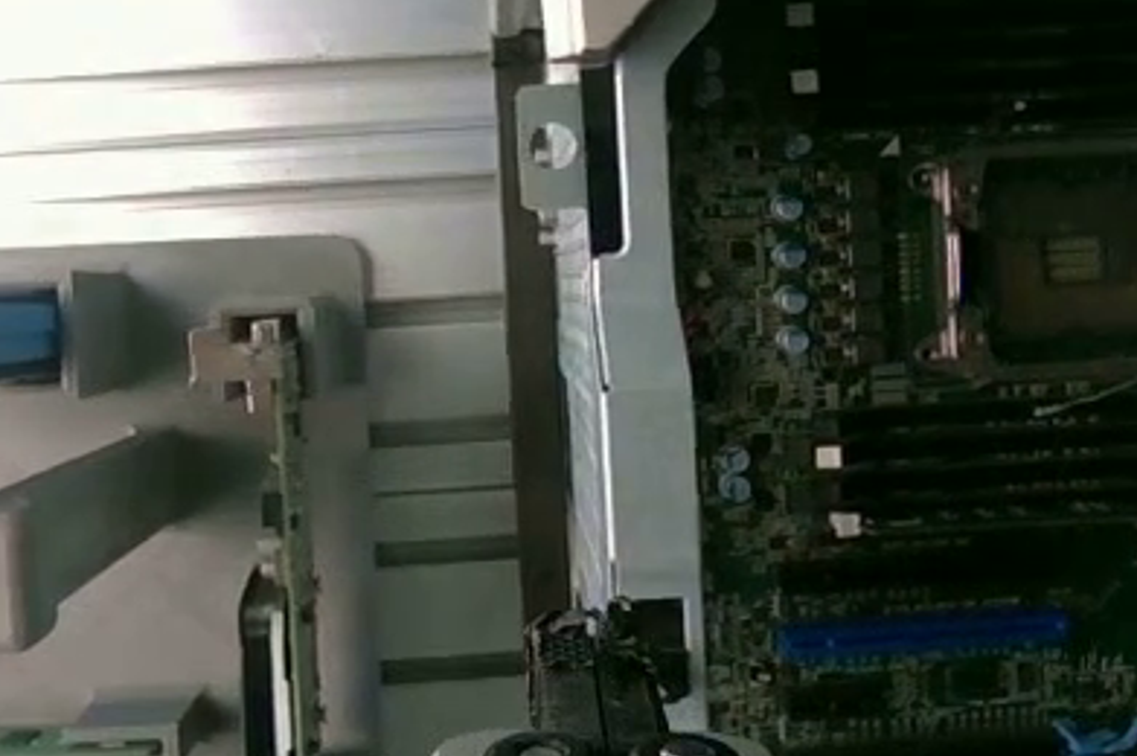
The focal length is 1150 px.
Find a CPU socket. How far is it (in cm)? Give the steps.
Position in the image: (1068, 248)
Edges: (1057, 147), (1065, 373)
Span in pixels = √((1065 − 1057)² + (373 − 147)²) = 226 px
Actual span ≈ 7.2 cm
Depth = focal length × actual span / span in pixels = 1150 × 7.2 / 226 = 36.6 cm
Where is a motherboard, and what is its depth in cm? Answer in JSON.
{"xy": [1074, 306], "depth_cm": 36.2}
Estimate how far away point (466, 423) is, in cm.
38.0
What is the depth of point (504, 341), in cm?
37.8
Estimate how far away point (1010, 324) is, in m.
0.362
